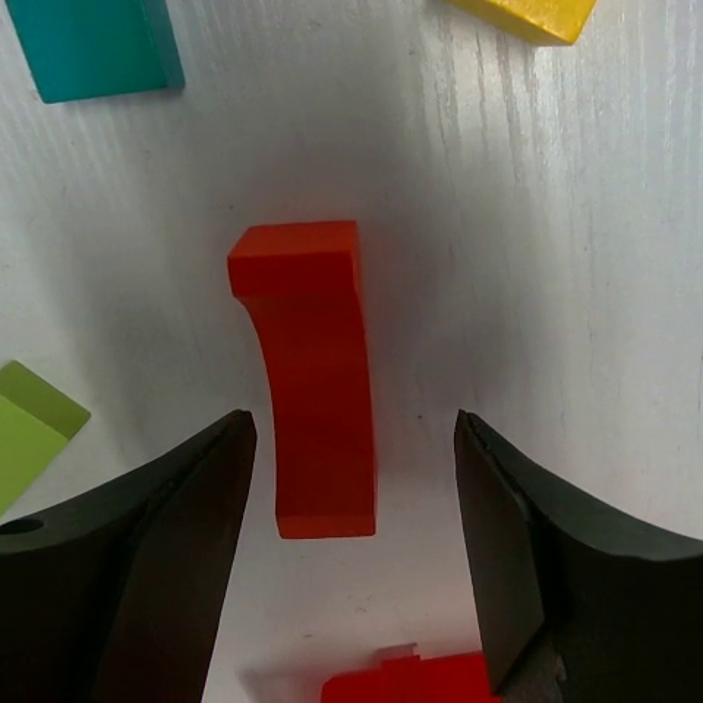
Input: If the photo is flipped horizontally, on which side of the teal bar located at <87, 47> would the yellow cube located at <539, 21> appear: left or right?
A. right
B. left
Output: B
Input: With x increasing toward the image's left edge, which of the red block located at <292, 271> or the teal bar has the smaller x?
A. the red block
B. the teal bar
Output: A
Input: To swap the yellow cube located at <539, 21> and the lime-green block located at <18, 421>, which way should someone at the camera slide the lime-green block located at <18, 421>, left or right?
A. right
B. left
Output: A
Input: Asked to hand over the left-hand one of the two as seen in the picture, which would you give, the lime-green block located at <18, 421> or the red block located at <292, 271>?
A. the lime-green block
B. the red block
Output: A
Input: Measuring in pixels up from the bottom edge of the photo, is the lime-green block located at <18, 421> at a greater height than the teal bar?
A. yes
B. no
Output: B
